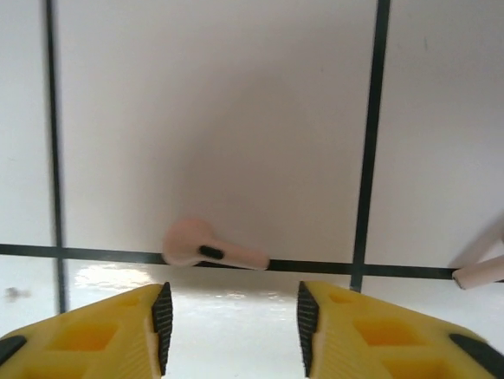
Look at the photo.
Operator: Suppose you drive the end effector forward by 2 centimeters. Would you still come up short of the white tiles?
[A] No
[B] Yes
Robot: [B] Yes
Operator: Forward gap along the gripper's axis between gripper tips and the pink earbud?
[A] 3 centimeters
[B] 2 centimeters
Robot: [B] 2 centimeters
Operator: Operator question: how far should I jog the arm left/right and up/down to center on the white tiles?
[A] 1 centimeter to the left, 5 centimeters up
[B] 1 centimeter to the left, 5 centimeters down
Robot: [A] 1 centimeter to the left, 5 centimeters up
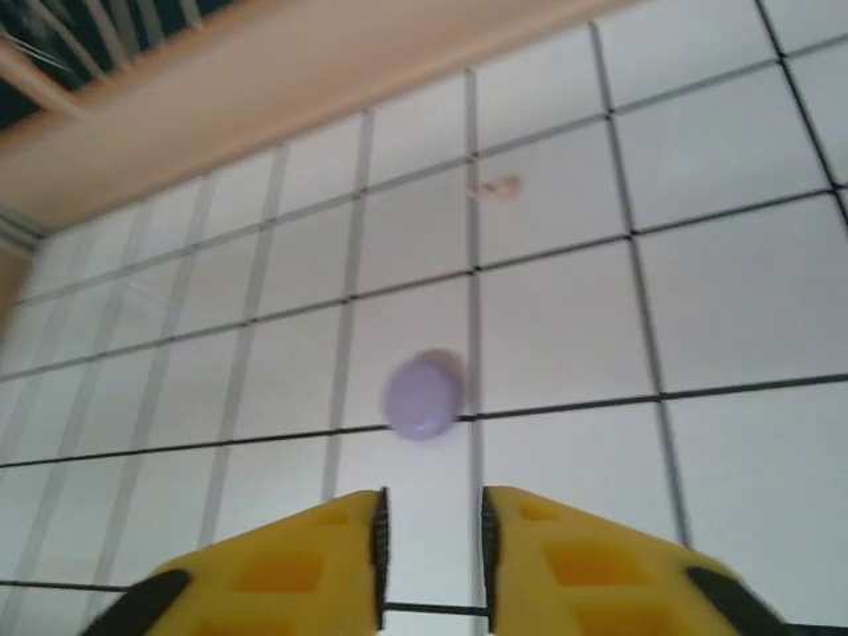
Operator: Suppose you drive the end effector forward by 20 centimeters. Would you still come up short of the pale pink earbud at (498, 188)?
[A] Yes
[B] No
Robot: [A] Yes
